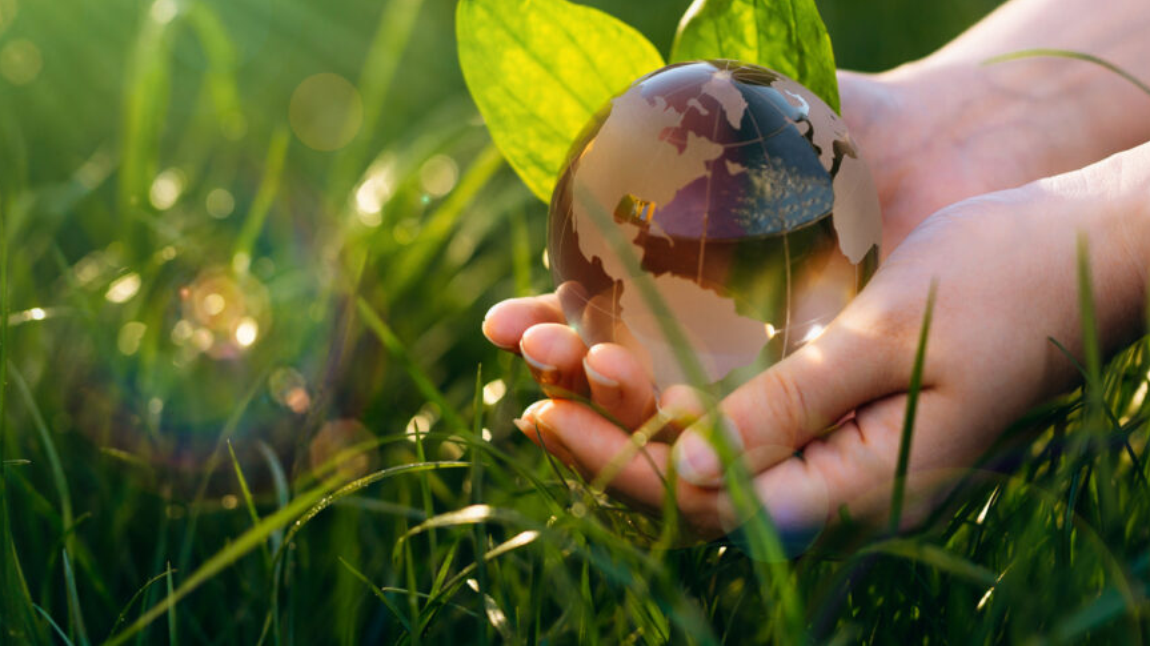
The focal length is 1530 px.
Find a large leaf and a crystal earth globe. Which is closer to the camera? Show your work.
Large leaf: at (541, 71), depth ~ 40.0 cm
Crystal earth globe: at (712, 221), depth ~ 34.5 cm
Comparison: 34.5 < 40.0
Closer: crystal earth globe
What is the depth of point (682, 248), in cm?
34.7
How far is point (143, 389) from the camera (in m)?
0.47
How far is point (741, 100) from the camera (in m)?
0.35
